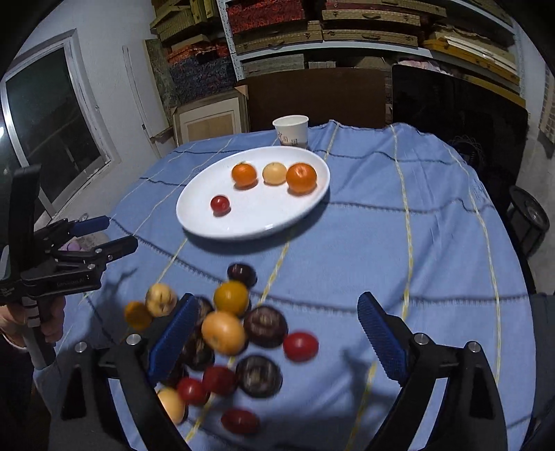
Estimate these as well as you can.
(1) Is it the surface at <102, 238> or the blue cloth @ <399, 243> that's farther from the camera?
Solution: surface at <102, 238>
(2) How far apart, point to point, are the surface at <266, 326> and the blue cloth @ <399, 243>? In cm, please. Digits only.
Solution: 19.0
(3) Find the distance between the surface at <266, 326> and the camera. In cm, please. Digits only.
Solution: 18.3
(4) Answer this for the image: the surface at <267, 332> closer to the camera than the surface at <158, 90>? Return a boolean.
Solution: True
(5) Tell which is farther away: the surface at <228, 274> or the surface at <324, 61>.
Solution: surface at <324, 61>
(6) What's the range from the camera to the surface at <297, 325>? In cm, please. Digits only.
Solution: 20.1
(7) Find the distance between the surface at <267, 332> and the surface at <324, 61>. In cm, please. Digits only.
Solution: 134.7
